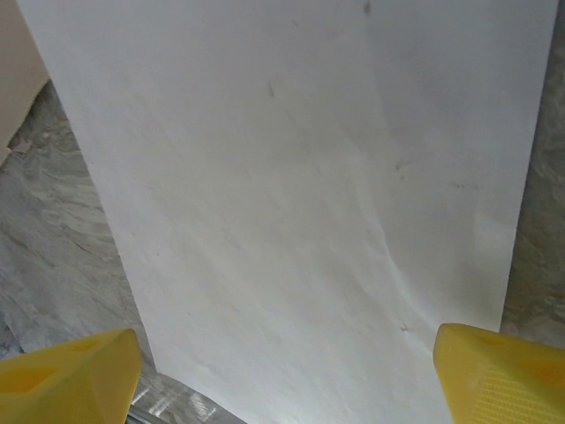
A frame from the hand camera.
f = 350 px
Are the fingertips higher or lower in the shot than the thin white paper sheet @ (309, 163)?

The fingertips are lower in the shot.

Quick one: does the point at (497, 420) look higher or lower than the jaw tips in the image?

In the image, the point at (497, 420) appears lower than the jaw tips.

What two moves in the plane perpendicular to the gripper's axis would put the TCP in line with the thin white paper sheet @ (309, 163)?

The gripper should go 0.8 centimeters right and 3.8 centimeters up.

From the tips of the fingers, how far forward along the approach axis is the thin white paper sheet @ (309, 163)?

Estimated 4.1 centimeters.

